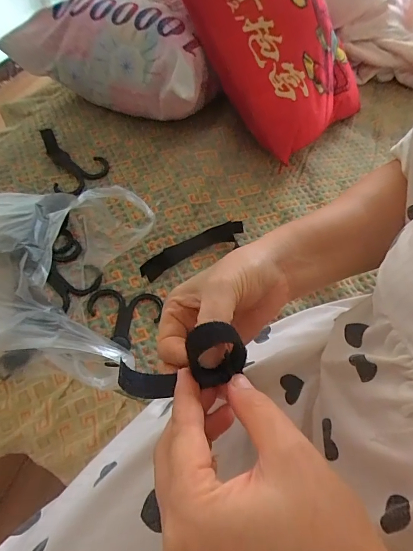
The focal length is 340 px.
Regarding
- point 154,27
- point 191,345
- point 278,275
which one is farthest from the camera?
point 154,27

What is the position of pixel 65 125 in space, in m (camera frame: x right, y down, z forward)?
(-0.255, -0.270, 0.615)

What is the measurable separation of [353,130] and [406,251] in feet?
1.884

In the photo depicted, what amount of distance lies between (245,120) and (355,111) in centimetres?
26.6

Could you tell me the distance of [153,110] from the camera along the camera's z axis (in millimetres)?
574

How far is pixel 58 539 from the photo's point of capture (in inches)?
9.21

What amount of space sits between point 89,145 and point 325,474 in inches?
23.63

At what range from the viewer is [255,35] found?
1.679 feet

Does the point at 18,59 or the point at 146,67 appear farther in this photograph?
the point at 18,59

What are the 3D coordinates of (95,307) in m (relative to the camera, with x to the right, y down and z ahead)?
(-0.140, 0.040, 0.432)

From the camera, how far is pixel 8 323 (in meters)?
0.341

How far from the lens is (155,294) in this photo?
448mm

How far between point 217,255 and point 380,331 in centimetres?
29.4

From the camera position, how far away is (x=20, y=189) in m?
0.546

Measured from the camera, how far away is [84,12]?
55.8 cm

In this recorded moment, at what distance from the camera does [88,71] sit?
1.817 feet

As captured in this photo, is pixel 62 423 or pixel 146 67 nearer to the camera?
pixel 62 423

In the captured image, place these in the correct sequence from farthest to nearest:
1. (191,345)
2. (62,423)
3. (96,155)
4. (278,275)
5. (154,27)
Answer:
(96,155) → (154,27) → (62,423) → (278,275) → (191,345)

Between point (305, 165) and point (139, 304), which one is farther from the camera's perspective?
point (305, 165)

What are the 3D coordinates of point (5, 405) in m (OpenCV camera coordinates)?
(-0.229, 0.148, 0.388)

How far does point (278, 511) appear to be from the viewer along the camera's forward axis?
133 millimetres

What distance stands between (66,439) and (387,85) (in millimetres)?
935

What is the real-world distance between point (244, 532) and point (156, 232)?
40.5 cm
